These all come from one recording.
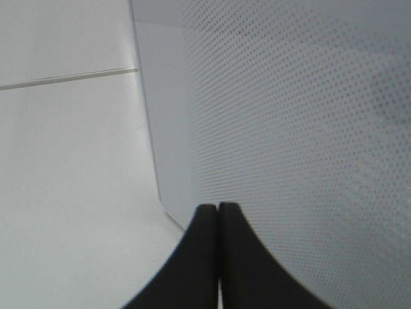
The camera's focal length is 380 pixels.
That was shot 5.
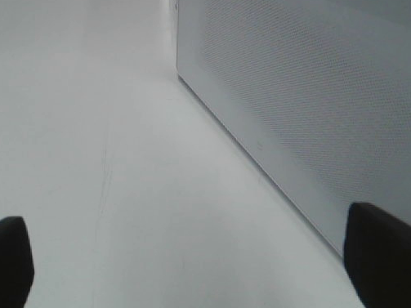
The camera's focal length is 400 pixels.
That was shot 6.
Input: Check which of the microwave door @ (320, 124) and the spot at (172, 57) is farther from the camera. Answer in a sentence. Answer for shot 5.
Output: Measured from the camera, the farther of the microwave door @ (320, 124) and the spot at (172, 57) is the spot at (172, 57).
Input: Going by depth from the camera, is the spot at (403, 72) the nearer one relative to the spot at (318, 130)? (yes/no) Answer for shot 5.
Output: yes
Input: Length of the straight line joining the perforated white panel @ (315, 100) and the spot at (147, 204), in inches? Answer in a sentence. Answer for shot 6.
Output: In the real scene, the perforated white panel @ (315, 100) and the spot at (147, 204) are separated by 7.9in, point to point.
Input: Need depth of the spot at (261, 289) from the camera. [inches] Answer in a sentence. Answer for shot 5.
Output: The z-distance from the camera to the spot at (261, 289) is 2.9in.
